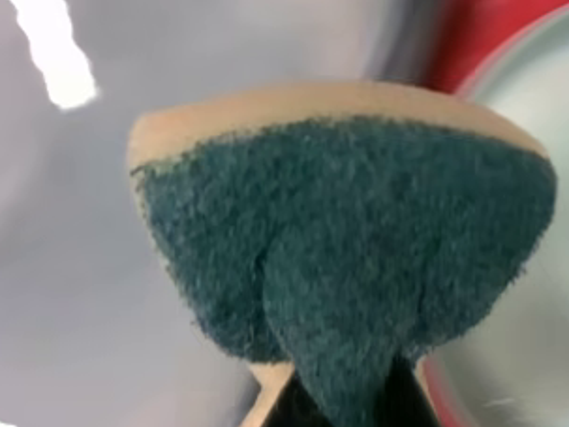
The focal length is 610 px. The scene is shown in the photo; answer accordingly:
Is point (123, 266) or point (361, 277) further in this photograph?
point (123, 266)

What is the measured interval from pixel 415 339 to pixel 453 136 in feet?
0.09

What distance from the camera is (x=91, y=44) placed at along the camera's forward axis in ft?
0.69

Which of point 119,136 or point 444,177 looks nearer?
point 444,177

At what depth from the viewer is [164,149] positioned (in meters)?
0.07

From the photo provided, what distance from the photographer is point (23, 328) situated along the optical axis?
0.735 feet

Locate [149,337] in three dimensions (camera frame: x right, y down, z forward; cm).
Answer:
(-4.6, 4.3, 22.3)

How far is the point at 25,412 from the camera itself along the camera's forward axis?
228 millimetres

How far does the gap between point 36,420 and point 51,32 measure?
0.13 m

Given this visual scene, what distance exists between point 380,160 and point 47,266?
0.577 ft

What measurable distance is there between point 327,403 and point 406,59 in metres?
0.16

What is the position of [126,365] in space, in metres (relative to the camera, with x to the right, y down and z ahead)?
(-0.054, 0.053, 0.225)

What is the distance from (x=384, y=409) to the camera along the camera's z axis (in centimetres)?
7.8

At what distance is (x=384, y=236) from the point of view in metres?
0.07

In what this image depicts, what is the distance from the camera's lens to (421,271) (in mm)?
78

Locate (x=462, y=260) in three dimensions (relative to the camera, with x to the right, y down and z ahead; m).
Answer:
(0.024, 0.006, 0.079)

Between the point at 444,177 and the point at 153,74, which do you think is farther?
the point at 153,74

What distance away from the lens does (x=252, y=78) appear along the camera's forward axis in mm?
211

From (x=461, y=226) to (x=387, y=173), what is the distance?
0.01 m

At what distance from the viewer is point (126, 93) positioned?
0.698 feet

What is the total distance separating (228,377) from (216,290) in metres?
0.15
